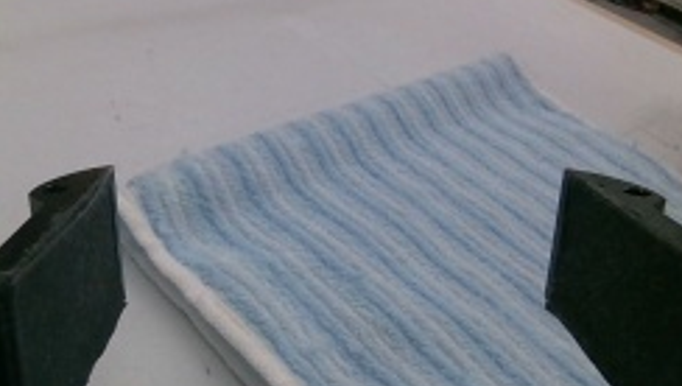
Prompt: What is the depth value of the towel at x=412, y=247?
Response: 23.7 cm

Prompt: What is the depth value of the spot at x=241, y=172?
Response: 22.7 cm

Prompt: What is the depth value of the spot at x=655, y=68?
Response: 49.6 cm

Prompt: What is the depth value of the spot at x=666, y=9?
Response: 325.3 cm

